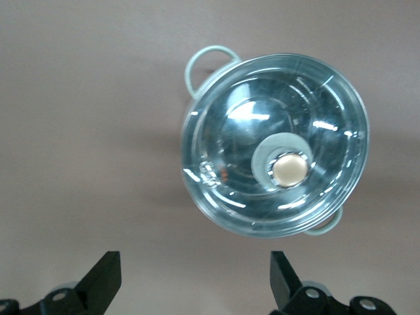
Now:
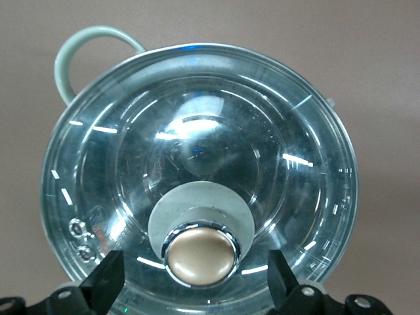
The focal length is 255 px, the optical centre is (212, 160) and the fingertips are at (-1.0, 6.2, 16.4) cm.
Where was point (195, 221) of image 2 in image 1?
[284, 151]
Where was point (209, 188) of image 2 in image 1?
[285, 136]
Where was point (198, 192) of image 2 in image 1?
[280, 138]
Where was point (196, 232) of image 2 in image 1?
[287, 156]
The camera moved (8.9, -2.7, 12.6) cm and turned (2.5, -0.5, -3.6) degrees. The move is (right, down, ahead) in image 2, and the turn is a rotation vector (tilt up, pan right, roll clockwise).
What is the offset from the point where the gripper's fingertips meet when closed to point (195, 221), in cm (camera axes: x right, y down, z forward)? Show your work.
Same point in image 1: (284, 151)
Lens distortion: small
Without the rotation = (284, 151) rotated by (-2.5, 0.5, 3.6) degrees = (286, 167)
Disparity in x = 286 − 195 = 91 px
Pixels from centre = 286 − 212 = 74 px
Depth = (focal length × move right − pixels from centre × move ahead) ÷ disparity = (255 × 8.9 − 74 × 12.6) ÷ 91 = (2269.5 − 932.4) ÷ 91 = 1337.1 ÷ 91 = 14.7 cm
Right of the camera = (x − centre x) × depth ÷ focal length = (195 − 212) × 14.7 ÷ 255 = -1.0 cm
Down from the camera = (y − centre y) × depth ÷ focal length = (221 − 160) × 14.7 ÷ 255 = 3.5 cm
From the fingertips = (right, down, depth) − fingertips = (-1.0, 3.5, 14.7) − (-1.0, 6.2, 16.4) = (0.0, -2.7, -1.7) cm
Would the fingertips close on that exact spot? no
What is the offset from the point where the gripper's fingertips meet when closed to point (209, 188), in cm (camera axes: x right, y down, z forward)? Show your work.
Same point in image 1: (285, 136)
Lens distortion: small
Without the rotation = (285, 136) rotated by (-2.5, 0.5, 3.6) degrees = (288, 152)
Disparity in x = 288 − 209 = 79 px
Pixels from centre = 288 − 212 = 76 px
Depth = (focal length × move right − pixels from centre × move ahead) ÷ disparity = (255 × 8.9 − 76 × 12.6) ÷ 79 = (2269.5 − 957.6) ÷ 79 = 1311.9 ÷ 79 = 16.6 cm
Right of the camera = (x − centre x) × depth ÷ focal length = (209 − 212) × 16.6 ÷ 255 = -0.2 cm
Down from the camera = (y − centre y) × depth ÷ focal length = (188 − 160) × 16.6 ÷ 255 = 1.8 cm
From the fingertips = (right, down, depth) − fingertips = (-0.2, 1.8, 16.6) − (-1.0, 6.2, 16.4) = (0.8, -4.4, 0.2) cm
Would the fingertips close on that exact spot? no
